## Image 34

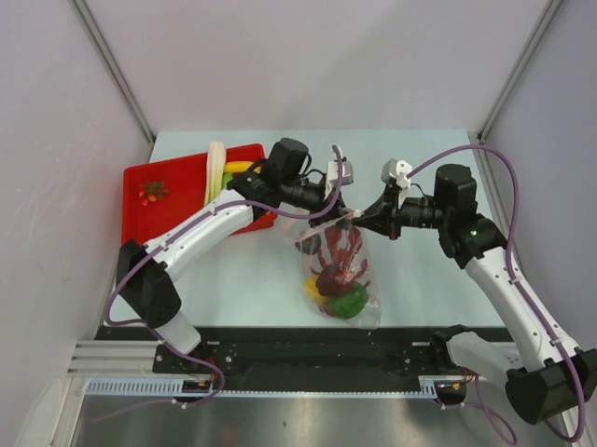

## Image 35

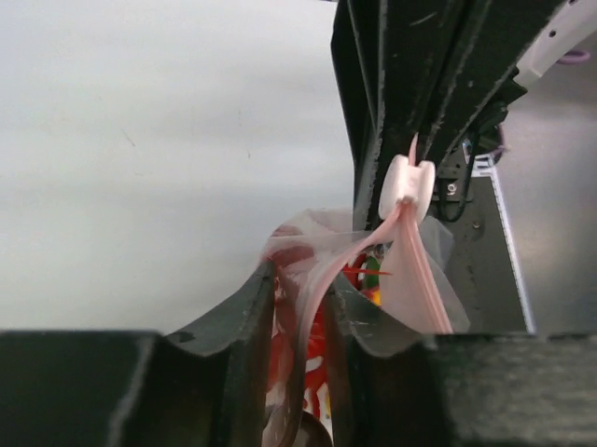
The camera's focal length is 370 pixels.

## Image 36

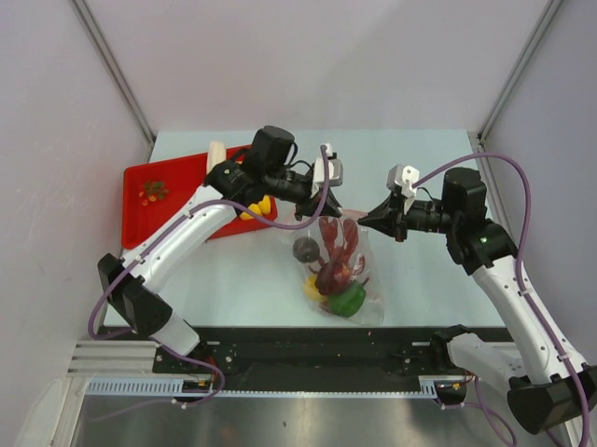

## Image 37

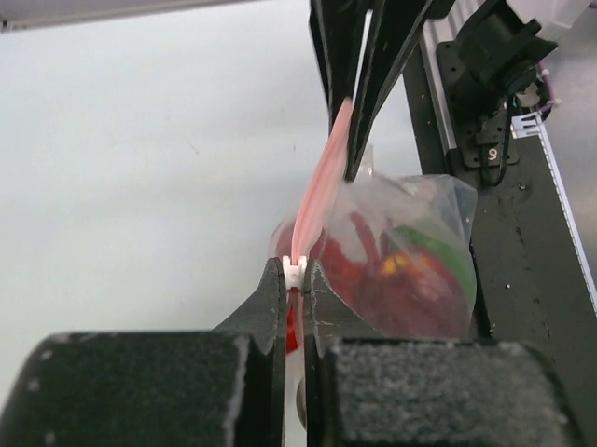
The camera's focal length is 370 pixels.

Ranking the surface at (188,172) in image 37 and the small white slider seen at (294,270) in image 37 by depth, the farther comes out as the surface at (188,172) in image 37.
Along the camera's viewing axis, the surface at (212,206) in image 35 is 0.42 metres out.
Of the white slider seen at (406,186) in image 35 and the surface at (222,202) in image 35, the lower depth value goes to the white slider seen at (406,186) in image 35.
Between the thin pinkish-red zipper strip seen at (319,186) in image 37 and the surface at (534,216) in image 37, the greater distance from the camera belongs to the surface at (534,216) in image 37.
